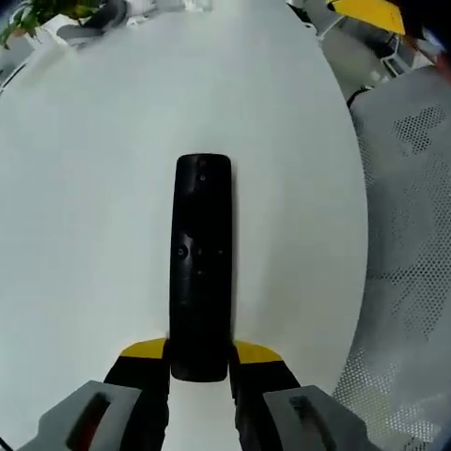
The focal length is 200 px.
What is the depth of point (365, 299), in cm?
12.3
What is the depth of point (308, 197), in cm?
13.2
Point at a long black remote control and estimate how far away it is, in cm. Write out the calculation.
Position in the image: (203, 209)
Opposite edges: (170, 267), (231, 268)
Size in pixels = sqrt((231 - 170)**2 + (268 - 267)**2) = 61 px
True size ~ 3.4 cm
Distance = focal length * true size / size in pixels = 200 * 3.4 / 61 = 11.1 cm
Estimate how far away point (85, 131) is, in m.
0.149
